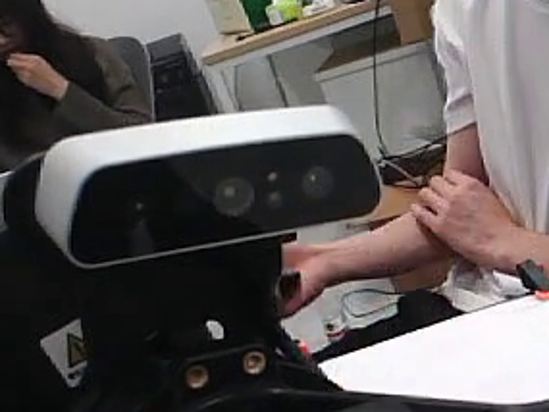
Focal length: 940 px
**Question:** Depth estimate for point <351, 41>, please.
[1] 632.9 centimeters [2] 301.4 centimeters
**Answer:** [2] 301.4 centimeters

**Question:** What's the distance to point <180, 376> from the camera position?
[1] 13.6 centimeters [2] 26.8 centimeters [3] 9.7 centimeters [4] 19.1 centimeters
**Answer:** [4] 19.1 centimeters

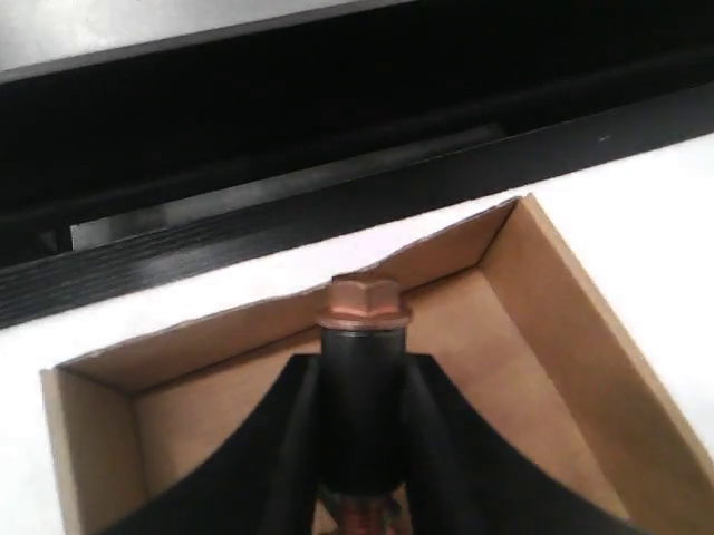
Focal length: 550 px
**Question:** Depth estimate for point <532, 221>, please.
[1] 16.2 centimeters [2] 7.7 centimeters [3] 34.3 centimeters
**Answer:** [1] 16.2 centimeters

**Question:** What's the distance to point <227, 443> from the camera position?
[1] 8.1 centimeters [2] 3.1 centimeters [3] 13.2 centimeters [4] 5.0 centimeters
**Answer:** [1] 8.1 centimeters

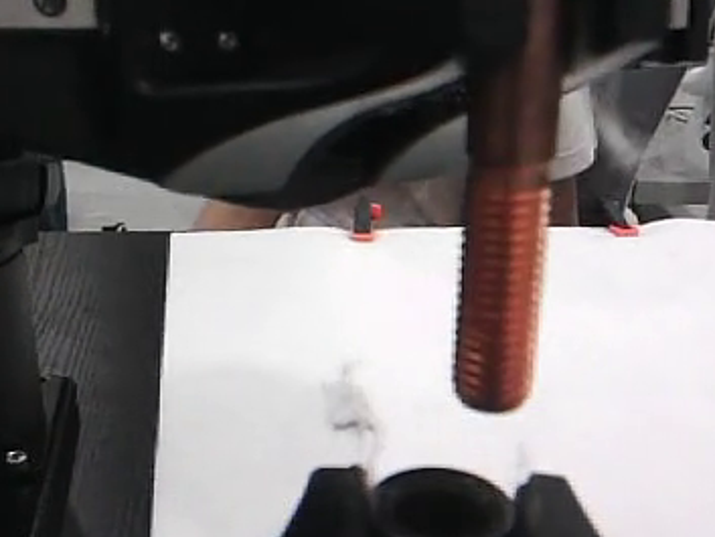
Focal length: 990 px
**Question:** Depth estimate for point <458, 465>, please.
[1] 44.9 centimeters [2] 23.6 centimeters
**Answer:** [1] 44.9 centimeters

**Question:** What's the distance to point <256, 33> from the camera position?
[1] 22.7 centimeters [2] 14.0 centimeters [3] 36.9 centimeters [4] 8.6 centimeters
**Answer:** [2] 14.0 centimeters

